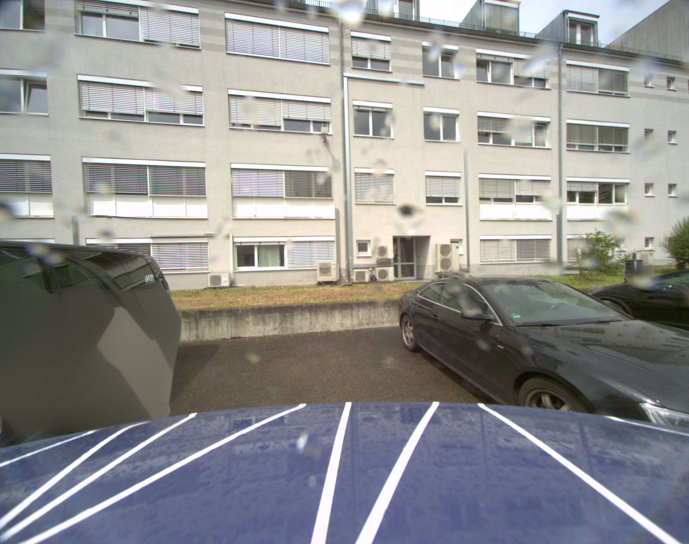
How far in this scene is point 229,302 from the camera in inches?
312

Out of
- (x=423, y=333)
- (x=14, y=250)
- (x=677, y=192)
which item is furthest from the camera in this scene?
(x=677, y=192)

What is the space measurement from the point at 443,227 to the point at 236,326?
1024 cm

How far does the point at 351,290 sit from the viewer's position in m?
10.4

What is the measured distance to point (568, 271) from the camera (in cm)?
1348

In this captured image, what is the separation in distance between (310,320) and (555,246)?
14176mm

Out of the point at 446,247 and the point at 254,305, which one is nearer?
the point at 254,305

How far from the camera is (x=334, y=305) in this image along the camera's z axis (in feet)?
21.8

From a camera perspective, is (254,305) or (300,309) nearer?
(300,309)

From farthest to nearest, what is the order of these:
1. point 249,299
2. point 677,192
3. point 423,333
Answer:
point 677,192 > point 249,299 > point 423,333

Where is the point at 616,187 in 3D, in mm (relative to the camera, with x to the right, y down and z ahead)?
(15151, -4706, 14127)

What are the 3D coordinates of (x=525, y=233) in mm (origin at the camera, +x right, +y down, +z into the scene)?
(9260, -1972, 13063)

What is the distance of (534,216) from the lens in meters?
13.3

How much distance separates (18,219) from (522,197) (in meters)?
21.4

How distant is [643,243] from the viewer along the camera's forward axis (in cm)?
1431

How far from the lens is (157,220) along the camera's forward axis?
10.4m

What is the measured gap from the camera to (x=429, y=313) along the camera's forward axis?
4018mm

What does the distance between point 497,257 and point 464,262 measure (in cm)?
187

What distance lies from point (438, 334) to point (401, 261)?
10565mm

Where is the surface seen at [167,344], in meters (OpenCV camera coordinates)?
(-2.95, 1.21, 4.36)

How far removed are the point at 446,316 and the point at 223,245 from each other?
9726 mm

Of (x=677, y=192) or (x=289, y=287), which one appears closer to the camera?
(x=289, y=287)

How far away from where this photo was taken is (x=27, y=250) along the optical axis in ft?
31.9
